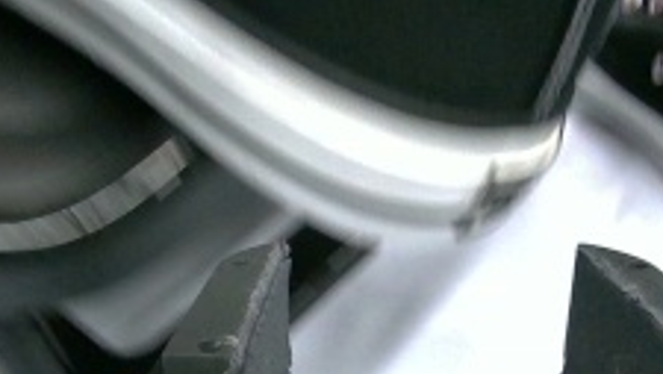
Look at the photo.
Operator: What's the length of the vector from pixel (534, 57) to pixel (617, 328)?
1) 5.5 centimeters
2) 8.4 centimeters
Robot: 1
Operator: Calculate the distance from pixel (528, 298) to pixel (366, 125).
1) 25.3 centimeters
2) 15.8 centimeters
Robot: 2
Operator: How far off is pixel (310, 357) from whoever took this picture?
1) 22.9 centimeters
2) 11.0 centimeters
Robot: 1
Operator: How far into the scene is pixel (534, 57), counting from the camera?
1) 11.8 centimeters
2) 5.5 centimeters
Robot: 1
